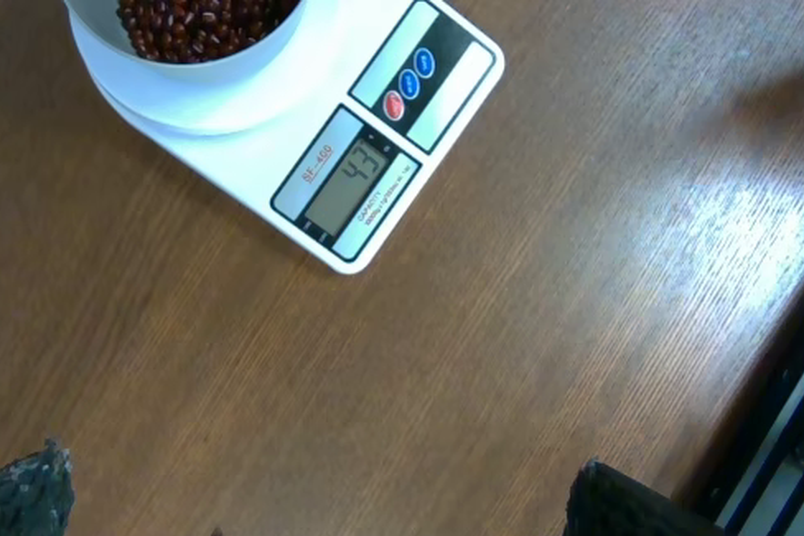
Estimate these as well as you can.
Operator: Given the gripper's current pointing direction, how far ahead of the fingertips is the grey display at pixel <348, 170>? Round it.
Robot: 22 cm
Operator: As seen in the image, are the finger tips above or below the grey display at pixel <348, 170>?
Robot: below
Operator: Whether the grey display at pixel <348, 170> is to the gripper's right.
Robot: yes
